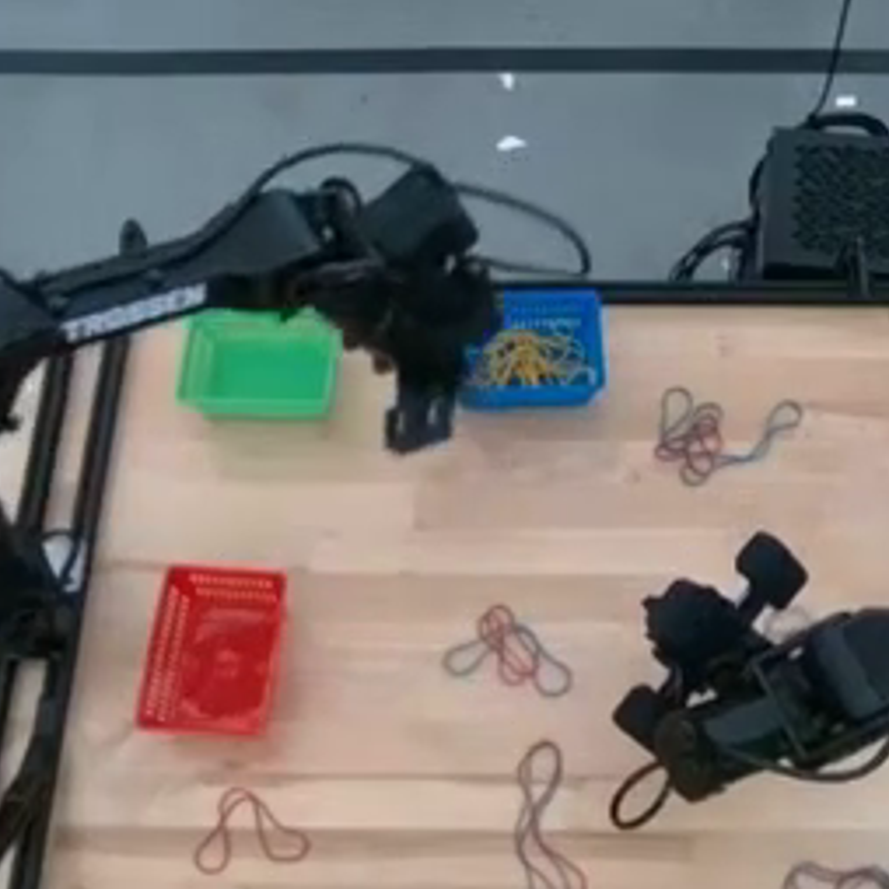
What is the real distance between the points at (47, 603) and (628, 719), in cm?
49.6
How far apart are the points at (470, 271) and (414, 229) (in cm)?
8.6
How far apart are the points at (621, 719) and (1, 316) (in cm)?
51.0
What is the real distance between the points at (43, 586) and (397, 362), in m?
0.350
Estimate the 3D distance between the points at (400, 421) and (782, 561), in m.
0.310
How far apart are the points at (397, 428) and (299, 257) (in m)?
0.175
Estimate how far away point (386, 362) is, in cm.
87.6
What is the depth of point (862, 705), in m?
0.697
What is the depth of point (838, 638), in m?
0.712
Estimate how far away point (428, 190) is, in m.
0.764
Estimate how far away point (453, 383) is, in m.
0.882
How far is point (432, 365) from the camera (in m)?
0.875
